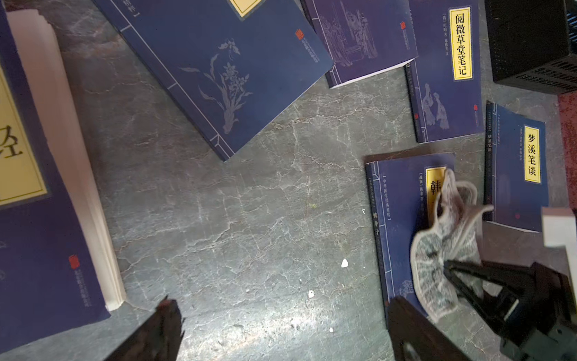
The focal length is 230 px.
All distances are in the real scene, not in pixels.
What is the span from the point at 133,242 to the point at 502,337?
1.202 ft

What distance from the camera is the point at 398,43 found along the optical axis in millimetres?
287

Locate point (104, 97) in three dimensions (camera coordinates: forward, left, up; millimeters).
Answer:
(174, 140, 59)

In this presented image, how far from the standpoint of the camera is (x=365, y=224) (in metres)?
0.27

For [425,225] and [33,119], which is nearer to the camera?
[33,119]

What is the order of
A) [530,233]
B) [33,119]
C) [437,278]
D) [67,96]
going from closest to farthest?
[33,119], [67,96], [437,278], [530,233]

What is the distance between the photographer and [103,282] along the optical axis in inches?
5.77

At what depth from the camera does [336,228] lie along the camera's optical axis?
256 mm

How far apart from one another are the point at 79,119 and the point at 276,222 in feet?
0.57

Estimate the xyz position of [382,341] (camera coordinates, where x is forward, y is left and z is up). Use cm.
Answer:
(27.3, -10.8, -17.3)

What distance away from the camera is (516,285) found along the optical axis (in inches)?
9.45

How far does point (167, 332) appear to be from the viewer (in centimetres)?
8.3

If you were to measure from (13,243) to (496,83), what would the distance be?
0.63 metres

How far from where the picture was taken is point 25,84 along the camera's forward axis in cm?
12.1

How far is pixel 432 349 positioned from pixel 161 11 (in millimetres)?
251

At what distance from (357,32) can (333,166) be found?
151 millimetres

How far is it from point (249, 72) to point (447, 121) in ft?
0.96

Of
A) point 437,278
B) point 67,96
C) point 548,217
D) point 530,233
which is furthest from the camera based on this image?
point 530,233

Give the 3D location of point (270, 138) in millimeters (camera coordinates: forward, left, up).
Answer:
(229, 18, 38)

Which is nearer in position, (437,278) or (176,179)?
(176,179)

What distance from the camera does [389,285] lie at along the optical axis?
27.2cm

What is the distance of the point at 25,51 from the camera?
5.64 inches

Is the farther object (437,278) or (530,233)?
(530,233)
